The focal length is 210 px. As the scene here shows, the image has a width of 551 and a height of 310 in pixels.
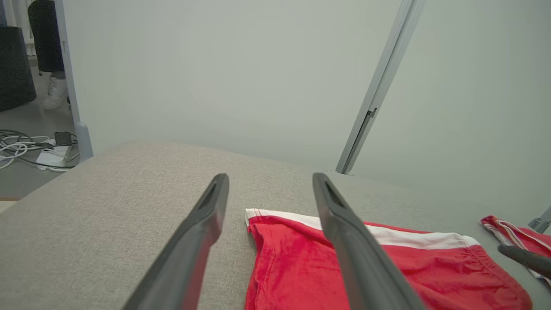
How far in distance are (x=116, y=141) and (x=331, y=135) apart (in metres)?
0.799

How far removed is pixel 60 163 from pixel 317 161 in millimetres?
1133

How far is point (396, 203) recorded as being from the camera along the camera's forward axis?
0.431m

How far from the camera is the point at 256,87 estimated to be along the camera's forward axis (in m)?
0.690

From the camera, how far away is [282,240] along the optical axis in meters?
0.245

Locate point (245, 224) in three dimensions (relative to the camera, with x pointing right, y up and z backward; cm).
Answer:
(-4.3, -8.3, -29.1)

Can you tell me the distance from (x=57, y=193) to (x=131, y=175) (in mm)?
95

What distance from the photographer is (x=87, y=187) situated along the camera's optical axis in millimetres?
306

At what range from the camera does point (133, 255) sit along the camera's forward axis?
0.222 metres

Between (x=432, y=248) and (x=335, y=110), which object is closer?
(x=432, y=248)

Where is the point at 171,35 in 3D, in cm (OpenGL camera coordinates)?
(-31.3, 38.2, -61.4)

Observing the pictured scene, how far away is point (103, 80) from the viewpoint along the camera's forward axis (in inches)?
26.47

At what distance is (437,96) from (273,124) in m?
0.572

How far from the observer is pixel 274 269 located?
21.3 cm

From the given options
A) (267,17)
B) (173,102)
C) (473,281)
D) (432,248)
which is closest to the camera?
(473,281)

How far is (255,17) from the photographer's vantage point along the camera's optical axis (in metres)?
0.597

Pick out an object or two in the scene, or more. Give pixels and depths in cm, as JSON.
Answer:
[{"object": "shorts", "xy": [292, 266], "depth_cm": 23.1}]

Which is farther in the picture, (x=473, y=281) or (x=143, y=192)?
(x=143, y=192)
